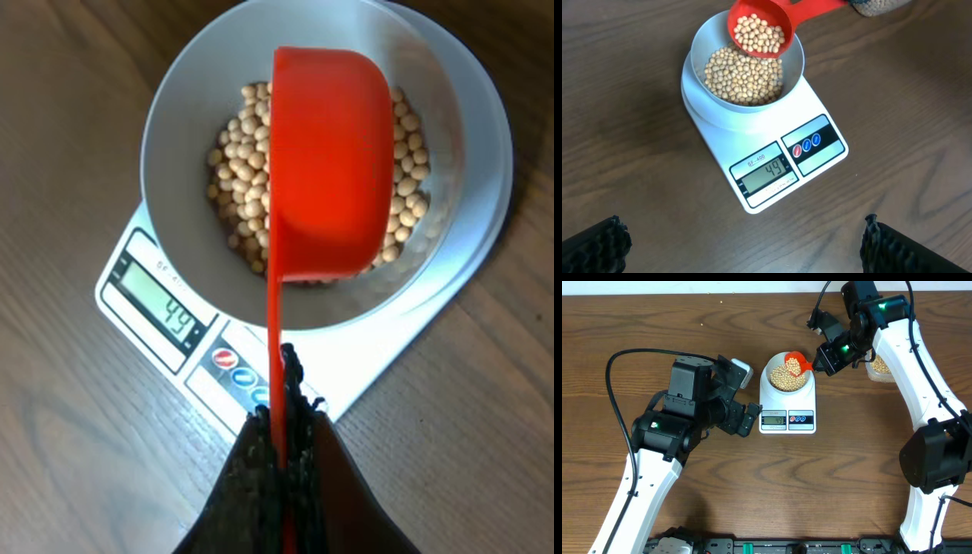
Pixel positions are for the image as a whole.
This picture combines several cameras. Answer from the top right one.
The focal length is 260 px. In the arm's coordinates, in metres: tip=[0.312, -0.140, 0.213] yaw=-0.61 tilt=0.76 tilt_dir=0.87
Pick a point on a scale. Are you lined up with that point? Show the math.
Scale: pixel (729, 140)
Spot straight below the gripper: (729, 228)
Gap right in the picture ≈ -0.004 m
Gap up in the picture ≈ 0.100 m
Picture right, in the arm's axes = (cos(yaw), sin(yaw)) = (cos(-0.61), sin(-0.61)) = (0.820, -0.573)
Picture up, in the arm's axes = (-sin(yaw), cos(yaw)) = (0.573, 0.820)
Move = gap right · picture right + gap up · picture up = -0.004 · (0.820, -0.573) + 0.100 · (0.573, 0.820) = (0.054, 0.084) m
Goal = tip + move = (0.312, -0.140) + (0.054, 0.084) = (0.366, -0.056) m
Length of the move = √(0.054² + 0.084²) = 0.100 m
Lined up (within 0.02 m)? 0.100 ≥ 0.02, so no
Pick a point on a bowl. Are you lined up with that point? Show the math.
Bowl: pixel (699, 48)
Spot straight below the gripper: (729, 228)
Gap right in the picture ≈ -0.040 m
Gap up in the picture ≈ 0.186 m
Picture right, in the arm's axes = (cos(yaw), sin(yaw)) = (cos(-0.61), sin(-0.61)) = (0.820, -0.573)
Picture up, in the arm's axes = (-sin(yaw), cos(yaw)) = (0.573, 0.820)
Move = gap right · picture right + gap up · picture up = -0.040 · (0.820, -0.573) + 0.186 · (0.573, 0.820) = (0.074, 0.175) m
Goal = tip + move = (0.312, -0.140) + (0.074, 0.175) = (0.386, 0.035) m
Length of the move = √(0.074² + 0.175²) = 0.190 m
Lined up (within 0.02 m)? 0.190 ≥ 0.02, so no
